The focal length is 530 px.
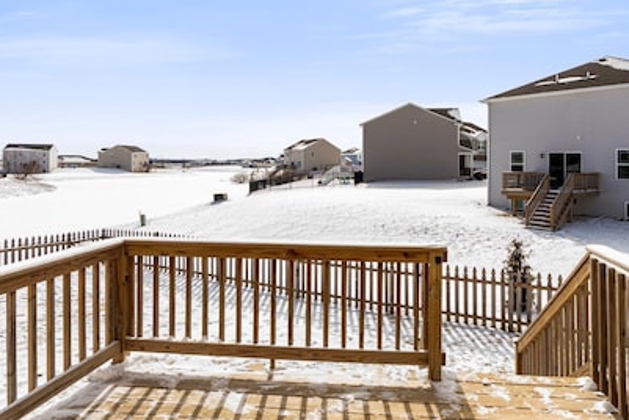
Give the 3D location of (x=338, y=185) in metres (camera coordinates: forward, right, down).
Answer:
(35.71, 1.67, -1.65)

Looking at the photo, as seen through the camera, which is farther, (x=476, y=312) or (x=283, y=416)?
(x=476, y=312)

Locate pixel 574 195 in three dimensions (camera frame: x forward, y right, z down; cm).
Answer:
(1909, 984, -56)

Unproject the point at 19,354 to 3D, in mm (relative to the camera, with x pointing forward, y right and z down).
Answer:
(7210, -3692, 1829)

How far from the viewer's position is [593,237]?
656 inches

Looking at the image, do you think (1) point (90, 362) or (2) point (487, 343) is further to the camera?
(2) point (487, 343)

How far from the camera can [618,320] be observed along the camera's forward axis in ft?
10.6

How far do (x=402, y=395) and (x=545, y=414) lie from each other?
3.19ft

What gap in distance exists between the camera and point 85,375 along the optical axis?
420 cm

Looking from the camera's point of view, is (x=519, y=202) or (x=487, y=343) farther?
(x=519, y=202)

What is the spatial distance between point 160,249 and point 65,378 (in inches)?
44.0

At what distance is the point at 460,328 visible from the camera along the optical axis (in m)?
9.09

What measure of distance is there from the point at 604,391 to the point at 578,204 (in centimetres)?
1891

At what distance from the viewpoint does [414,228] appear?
59.2 ft

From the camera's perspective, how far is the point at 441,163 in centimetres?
3563

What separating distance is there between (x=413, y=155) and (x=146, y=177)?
36.8 metres

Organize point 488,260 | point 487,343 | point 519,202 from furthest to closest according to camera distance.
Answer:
point 519,202, point 488,260, point 487,343

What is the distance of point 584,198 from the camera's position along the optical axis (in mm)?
20263

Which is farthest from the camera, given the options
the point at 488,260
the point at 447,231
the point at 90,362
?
the point at 447,231

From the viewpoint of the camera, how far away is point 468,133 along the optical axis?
1476 inches

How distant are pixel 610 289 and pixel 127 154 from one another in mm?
84472

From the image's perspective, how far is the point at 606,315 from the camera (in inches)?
139

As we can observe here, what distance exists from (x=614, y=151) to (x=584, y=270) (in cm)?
1866
